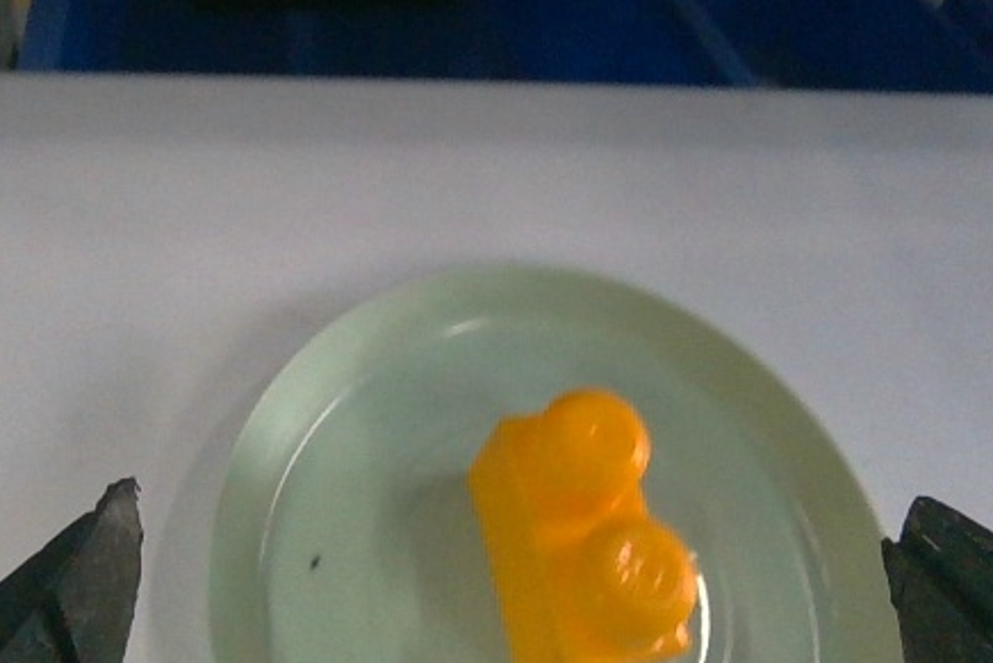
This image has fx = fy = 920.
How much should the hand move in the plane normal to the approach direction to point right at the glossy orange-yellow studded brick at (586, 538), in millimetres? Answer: right: 26 millimetres and down: 74 millimetres
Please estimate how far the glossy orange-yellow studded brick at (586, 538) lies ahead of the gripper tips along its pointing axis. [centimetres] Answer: 8.0 centimetres
